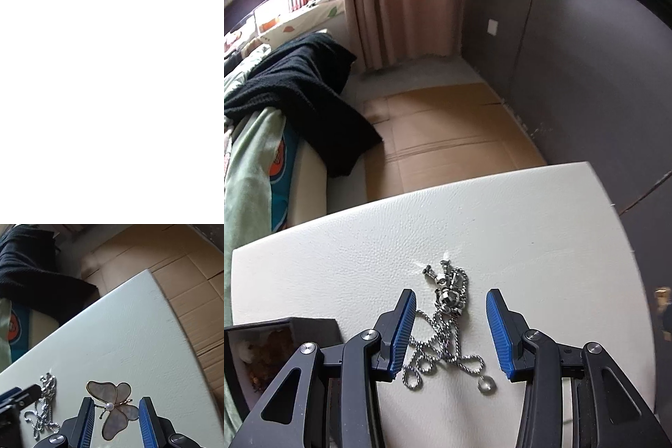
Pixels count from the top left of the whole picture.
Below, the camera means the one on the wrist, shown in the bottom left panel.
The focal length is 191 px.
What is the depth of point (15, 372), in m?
0.319
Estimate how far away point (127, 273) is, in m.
0.866
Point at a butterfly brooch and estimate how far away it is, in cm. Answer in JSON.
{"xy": [117, 408], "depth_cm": 12.6}
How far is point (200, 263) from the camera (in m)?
0.670
